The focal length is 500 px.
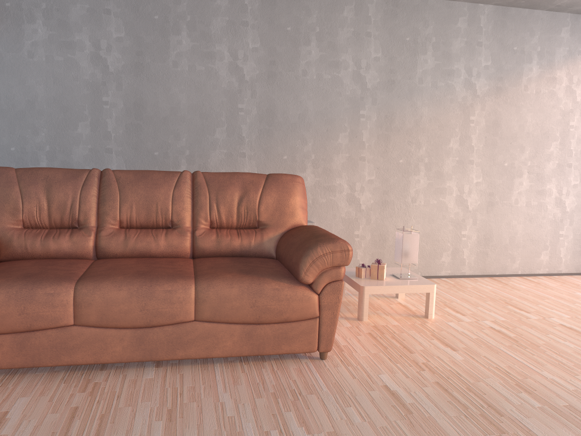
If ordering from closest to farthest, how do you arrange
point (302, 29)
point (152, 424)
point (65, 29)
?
point (152, 424), point (65, 29), point (302, 29)

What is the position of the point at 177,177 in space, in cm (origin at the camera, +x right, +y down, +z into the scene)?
(-71, -25, 318)

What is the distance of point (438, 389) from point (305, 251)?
918mm

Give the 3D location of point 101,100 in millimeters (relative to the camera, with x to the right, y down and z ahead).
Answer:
(-1461, -907, 3895)

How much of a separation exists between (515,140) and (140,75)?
3375 mm

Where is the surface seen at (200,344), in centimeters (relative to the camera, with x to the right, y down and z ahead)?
(-45, 63, 251)

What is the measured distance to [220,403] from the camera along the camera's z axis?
7.14 ft

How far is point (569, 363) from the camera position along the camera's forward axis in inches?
108

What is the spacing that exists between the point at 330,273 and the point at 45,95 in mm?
2684

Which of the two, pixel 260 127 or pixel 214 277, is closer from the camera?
pixel 214 277

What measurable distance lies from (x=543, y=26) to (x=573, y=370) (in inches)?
131

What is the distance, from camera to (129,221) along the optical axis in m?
3.04

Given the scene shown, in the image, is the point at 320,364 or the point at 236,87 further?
the point at 236,87

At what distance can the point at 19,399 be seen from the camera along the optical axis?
2161mm

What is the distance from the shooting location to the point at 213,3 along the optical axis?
3983 mm

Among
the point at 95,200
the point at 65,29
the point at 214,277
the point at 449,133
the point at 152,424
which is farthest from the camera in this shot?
the point at 449,133

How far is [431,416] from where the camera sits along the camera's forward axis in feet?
6.97

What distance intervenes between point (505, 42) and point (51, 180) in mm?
3942

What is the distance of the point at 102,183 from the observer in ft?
10.1

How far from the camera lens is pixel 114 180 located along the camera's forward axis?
10.1 feet

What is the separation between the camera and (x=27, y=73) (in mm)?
3768

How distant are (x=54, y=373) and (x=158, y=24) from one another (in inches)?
107

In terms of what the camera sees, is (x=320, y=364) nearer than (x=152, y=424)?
No
